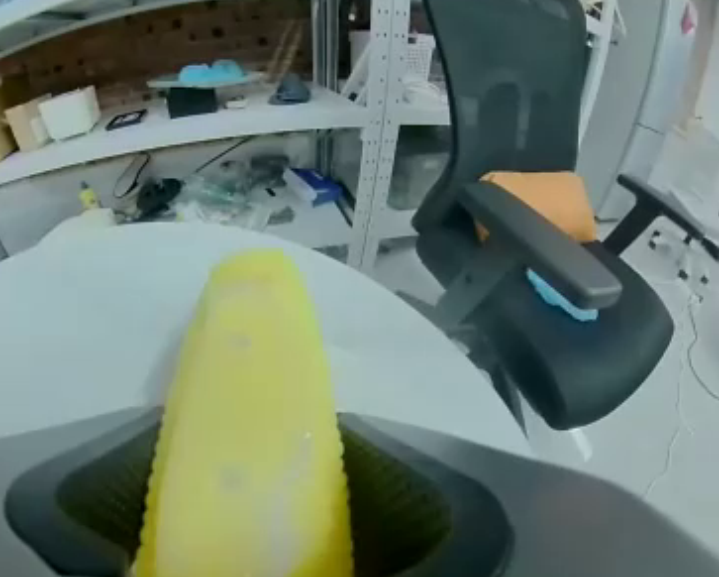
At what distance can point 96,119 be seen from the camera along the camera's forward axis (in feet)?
1.91

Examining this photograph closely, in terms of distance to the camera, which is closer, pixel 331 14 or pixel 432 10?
pixel 432 10

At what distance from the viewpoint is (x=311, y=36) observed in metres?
1.05

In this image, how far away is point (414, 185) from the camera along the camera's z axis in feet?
3.67

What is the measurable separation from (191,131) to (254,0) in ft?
2.57

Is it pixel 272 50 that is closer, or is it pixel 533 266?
pixel 533 266

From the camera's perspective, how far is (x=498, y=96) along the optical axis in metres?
0.53

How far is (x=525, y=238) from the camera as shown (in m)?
0.33

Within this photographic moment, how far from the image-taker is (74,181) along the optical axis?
90.1cm

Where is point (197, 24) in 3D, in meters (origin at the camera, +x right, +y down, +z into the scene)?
(-0.563, -1.072, 0.813)

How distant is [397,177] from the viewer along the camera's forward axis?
110.2 centimetres

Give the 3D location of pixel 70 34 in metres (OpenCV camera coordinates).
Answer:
(-1.057, -1.046, 0.565)

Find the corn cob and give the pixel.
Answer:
(234, 399)

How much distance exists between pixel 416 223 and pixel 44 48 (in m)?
1.59

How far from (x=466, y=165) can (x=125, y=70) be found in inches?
52.49

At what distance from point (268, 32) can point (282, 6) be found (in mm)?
125

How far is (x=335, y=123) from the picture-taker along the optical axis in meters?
0.77
